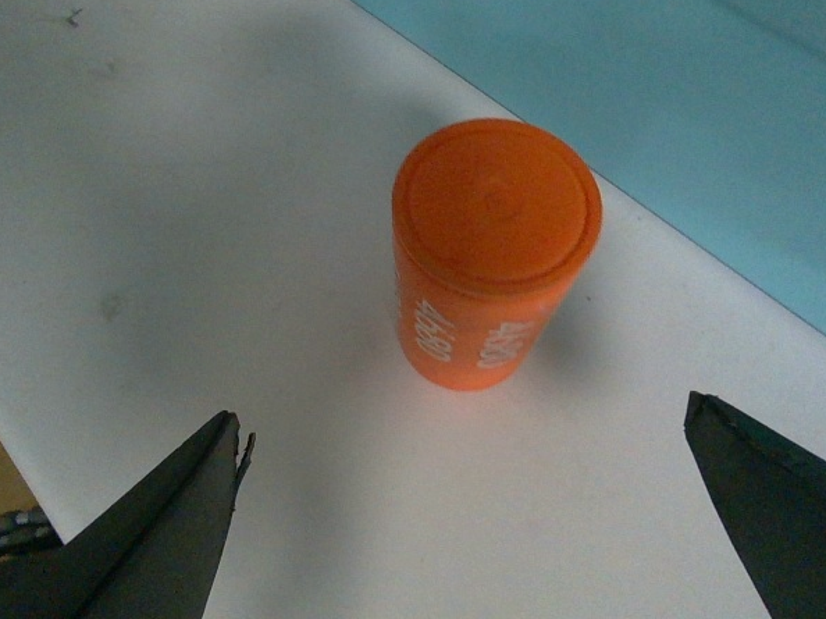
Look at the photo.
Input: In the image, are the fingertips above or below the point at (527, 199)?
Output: Below
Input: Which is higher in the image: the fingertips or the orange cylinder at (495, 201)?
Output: The orange cylinder at (495, 201)
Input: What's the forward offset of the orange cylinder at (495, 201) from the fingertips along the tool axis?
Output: ~4.0 cm
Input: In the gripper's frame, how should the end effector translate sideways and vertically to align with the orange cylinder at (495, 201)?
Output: Right by 1.4 cm, up by 2.6 cm
